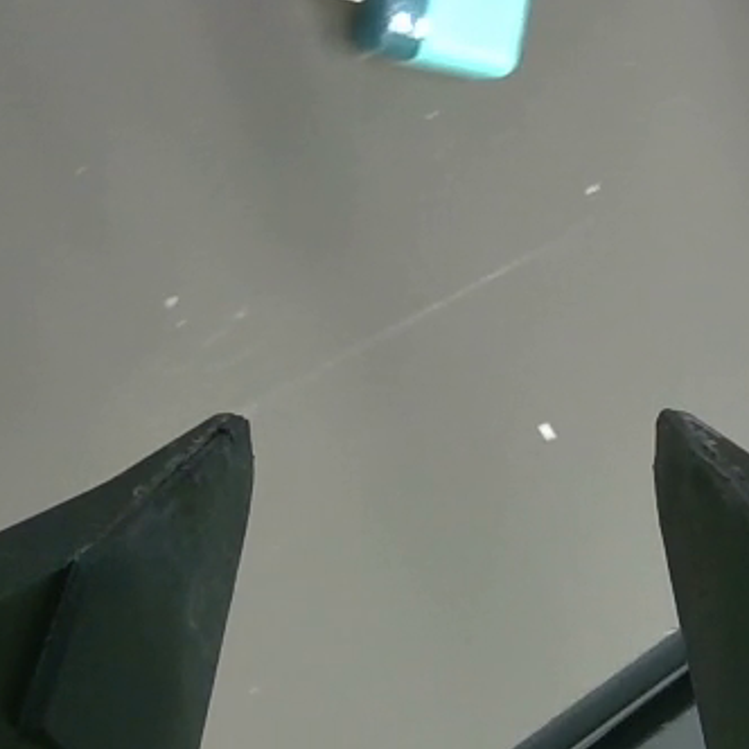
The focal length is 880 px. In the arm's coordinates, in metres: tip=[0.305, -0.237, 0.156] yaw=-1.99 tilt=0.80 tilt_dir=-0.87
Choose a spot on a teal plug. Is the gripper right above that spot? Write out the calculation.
Teal plug: at (445, 3)
Spot straight below the gripper: (273, 314)
Gap right in the picture ≈ 0.046 m
Gap up in the picture ≈ 0.091 m
Picture right, in the arm's axes = (cos(yaw), sin(yaw)) = (cos(-1.99), sin(-1.99)) = (-0.407, -0.913)
Picture up, in the arm's axes = (-sin(yaw), cos(yaw)) = (0.913, -0.407)
Move = gap right × picture right + gap up × picture up = 0.046 × (-0.407, -0.913) + 0.091 × (0.913, -0.407) = (0.064, -0.079) m
Goal = tip + move = (0.305, -0.237) + (0.064, -0.079) = (0.369, -0.316) m
Distance to move = √(0.064² + (-0.079)²) = 0.102 m
Lined up (within 0.02 m)? 0.102 ≥ 0.02, so no
